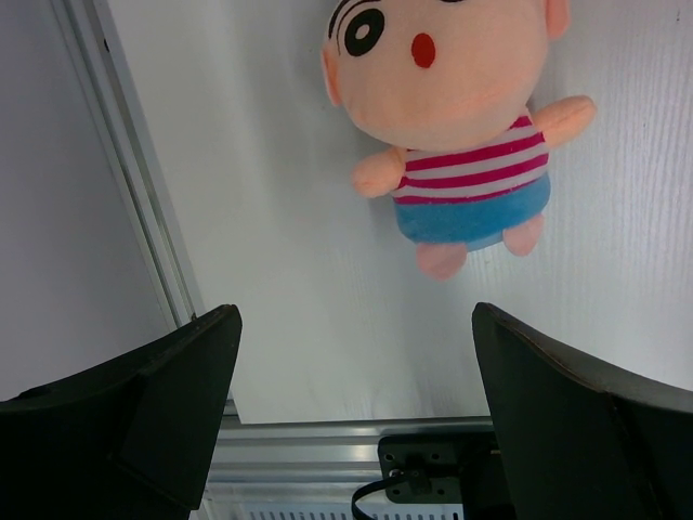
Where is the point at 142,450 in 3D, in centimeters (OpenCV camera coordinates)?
(-4.2, 3.8, 8.4)

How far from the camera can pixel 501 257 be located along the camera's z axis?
11.91 inches

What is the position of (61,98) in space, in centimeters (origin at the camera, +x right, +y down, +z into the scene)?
(-22.5, -12.6, 32.4)

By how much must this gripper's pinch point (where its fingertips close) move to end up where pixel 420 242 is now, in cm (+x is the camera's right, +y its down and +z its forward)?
(4.0, -3.0, 10.5)

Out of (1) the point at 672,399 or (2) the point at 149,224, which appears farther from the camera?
(2) the point at 149,224

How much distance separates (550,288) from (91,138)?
1.238ft

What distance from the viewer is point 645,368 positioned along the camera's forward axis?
1.028ft

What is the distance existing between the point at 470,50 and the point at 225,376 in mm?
165

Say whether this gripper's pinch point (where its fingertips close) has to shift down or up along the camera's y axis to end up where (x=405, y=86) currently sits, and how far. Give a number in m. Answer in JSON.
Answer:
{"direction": "up", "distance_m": 0.100}

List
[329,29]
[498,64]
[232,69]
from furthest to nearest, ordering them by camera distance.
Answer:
[232,69] → [329,29] → [498,64]

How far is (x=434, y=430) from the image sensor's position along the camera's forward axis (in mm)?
365

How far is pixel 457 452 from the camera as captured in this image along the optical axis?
360 mm

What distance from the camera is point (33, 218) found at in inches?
12.09

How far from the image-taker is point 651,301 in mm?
295

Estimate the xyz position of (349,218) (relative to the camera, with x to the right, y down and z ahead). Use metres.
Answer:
(-0.002, -0.031, 0.312)

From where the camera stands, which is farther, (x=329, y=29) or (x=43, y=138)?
(x=43, y=138)

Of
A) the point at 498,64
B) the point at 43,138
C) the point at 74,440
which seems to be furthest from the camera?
the point at 43,138

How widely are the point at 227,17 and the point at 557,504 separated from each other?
12.28 inches

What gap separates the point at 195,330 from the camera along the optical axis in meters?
0.114

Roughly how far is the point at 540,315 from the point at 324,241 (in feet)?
0.561

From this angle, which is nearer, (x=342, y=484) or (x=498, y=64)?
(x=498, y=64)

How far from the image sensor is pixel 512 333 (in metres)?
0.110

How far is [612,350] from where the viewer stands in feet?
1.027

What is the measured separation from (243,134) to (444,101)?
0.164 meters

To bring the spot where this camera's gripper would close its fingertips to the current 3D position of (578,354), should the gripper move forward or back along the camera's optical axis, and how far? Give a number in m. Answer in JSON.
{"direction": "back", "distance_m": 0.055}

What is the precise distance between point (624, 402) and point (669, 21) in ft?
0.901

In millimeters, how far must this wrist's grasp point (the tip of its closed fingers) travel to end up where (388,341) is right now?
201
